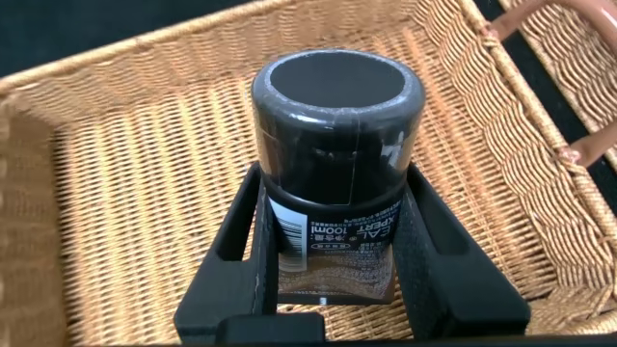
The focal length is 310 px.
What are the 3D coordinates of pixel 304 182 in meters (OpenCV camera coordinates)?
(0.000, 0.003, 0.087)

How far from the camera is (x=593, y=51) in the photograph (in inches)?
10.38

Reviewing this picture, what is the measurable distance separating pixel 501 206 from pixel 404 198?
8.20 inches

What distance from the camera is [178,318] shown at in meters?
0.067

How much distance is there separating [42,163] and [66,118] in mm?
48

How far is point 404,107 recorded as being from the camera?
8.0cm

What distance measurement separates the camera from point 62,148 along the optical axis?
0.980ft

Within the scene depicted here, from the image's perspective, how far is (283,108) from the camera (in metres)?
0.079

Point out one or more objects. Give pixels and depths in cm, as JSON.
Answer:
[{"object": "glossy black tube", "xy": [337, 165], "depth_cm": 8.1}]

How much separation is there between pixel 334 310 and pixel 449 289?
0.192m

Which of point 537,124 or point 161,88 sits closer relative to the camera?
point 537,124

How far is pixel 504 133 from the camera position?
248mm

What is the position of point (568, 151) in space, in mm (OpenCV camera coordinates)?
(177, -14, 205)

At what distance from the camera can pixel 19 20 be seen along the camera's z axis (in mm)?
368

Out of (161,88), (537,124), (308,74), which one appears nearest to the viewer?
(308,74)

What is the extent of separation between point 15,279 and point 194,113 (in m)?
0.188

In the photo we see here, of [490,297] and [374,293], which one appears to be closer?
[490,297]

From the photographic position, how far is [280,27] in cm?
28.8
